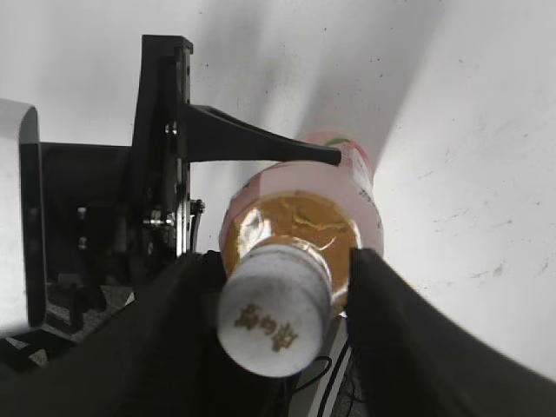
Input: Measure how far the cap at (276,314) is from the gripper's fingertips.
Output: Close to 19 millimetres.
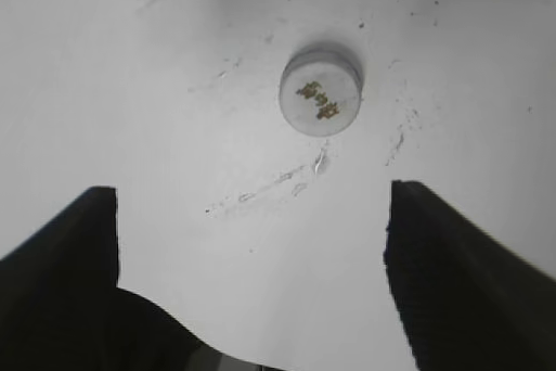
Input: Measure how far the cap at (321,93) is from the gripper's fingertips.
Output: Close to 72 millimetres.
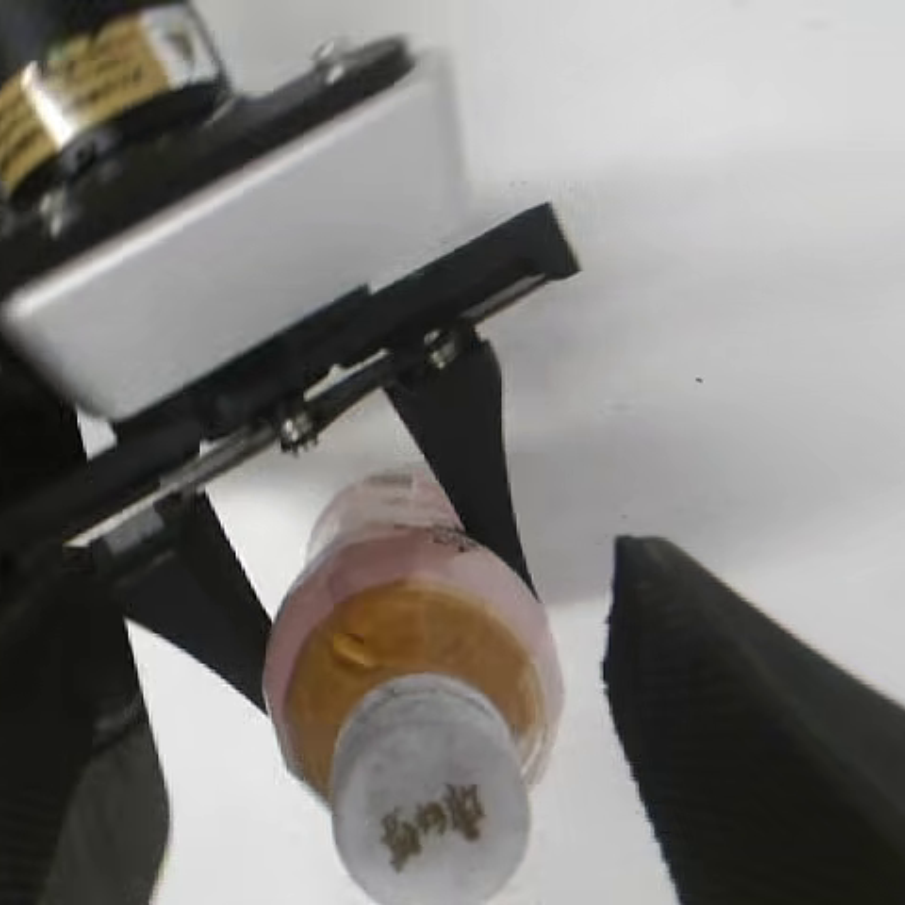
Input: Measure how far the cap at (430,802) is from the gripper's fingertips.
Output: Close to 30 millimetres.
